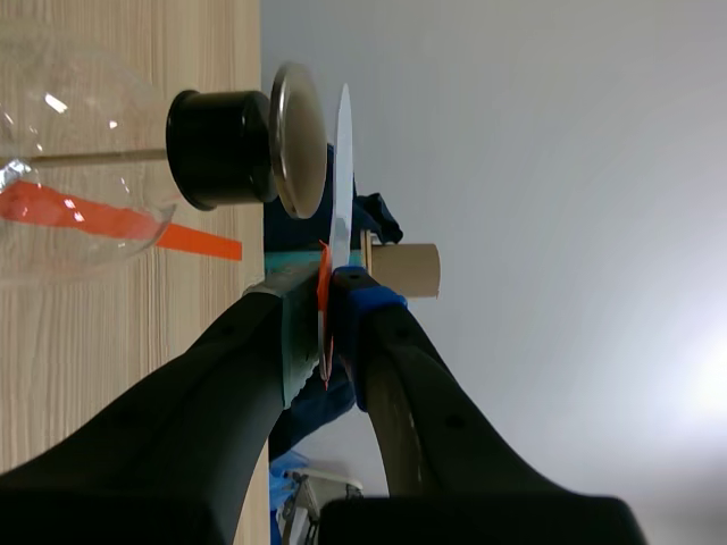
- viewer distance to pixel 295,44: 0.927 m
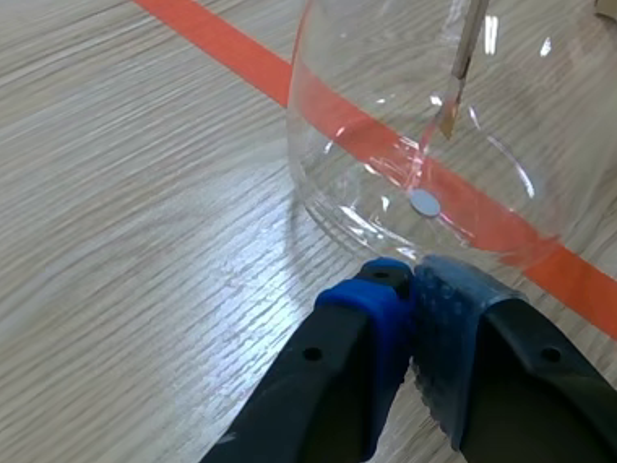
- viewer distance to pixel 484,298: 0.120 m
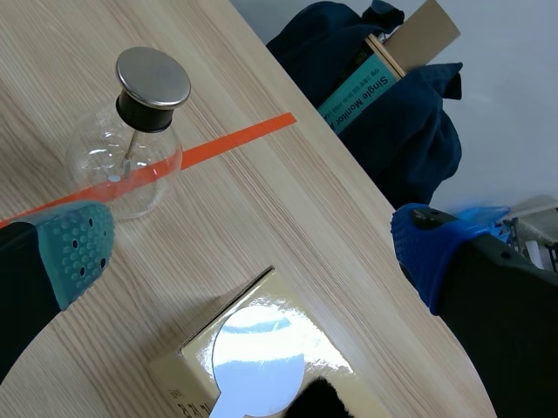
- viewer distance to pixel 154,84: 0.227 m
